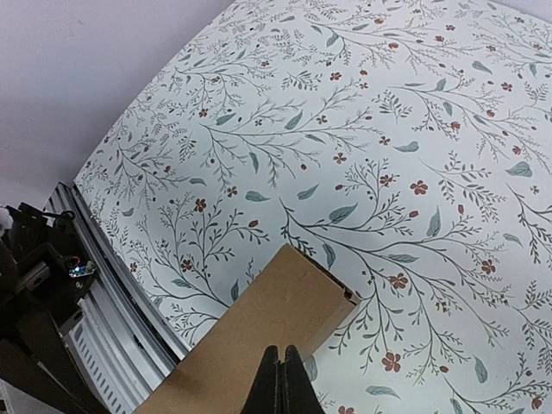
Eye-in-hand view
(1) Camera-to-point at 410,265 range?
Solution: around 24.8 cm
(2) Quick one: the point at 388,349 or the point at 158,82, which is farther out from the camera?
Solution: the point at 158,82
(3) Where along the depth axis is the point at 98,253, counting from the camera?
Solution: around 40.2 cm
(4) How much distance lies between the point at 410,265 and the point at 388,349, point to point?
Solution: around 7.9 cm
